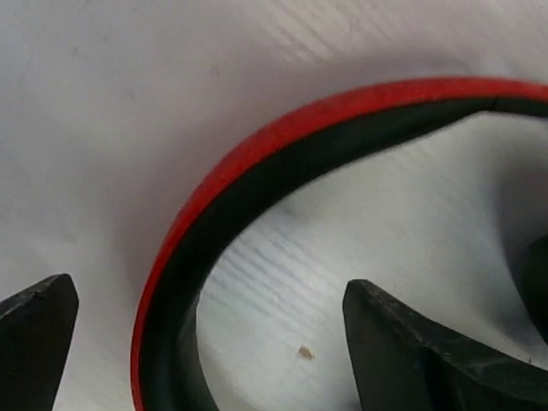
I want to know how far the spot at <77, 254> is from the camera. Give it in centimetres.
16 centimeters
How far back from the lens is the spot at <526, 174>? Give it in centimetres.
18 centimeters
Give the depth of the spot at <416, 54> relative to the camera. Give it in centimetres.
16 centimeters
Quick one: depth of the spot at <87, 175>? Give it in centimetres.
16 centimeters
Camera-to-spot at <480, 290> range? Give it in centimetres.
19 centimeters
Guess how far the spot at <365, 312> is from the lens. Give it in centimetres.
13 centimeters
Report the depth value at the spot at <96, 229>. Give it in centimetres.
16 centimeters
